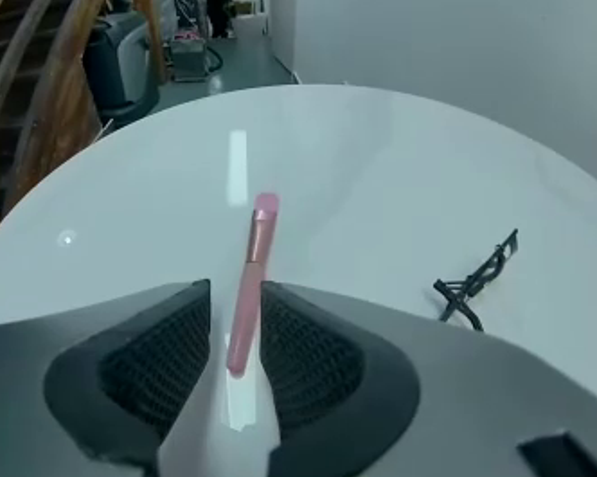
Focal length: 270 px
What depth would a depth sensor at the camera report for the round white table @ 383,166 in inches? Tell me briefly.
Approximately 8.6 inches.

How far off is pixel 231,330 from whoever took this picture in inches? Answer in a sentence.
It's about 5.8 inches away.

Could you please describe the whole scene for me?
A gripper with dark, textured fingers is over a glossy white table with a rounded edge, and a pink brush lies between the fingers. A small, dark, thin-framed object sits on the table to the right. Behind the table are a pale wall, a grey floor, and some wooden and dark items at the upper left.

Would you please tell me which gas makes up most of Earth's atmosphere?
Nitrogen

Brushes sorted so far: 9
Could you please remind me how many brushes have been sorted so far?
So far, 9 brushes have been sorted.

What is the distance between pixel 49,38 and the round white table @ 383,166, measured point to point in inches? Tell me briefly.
Somewhere around 62.0 inches.

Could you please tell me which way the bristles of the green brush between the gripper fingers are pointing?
The brush is actually pink, not green, and its bristles point away from the gripper, toward the top of the photo.

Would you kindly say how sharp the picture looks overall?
Somewhat soft and slightly blurry

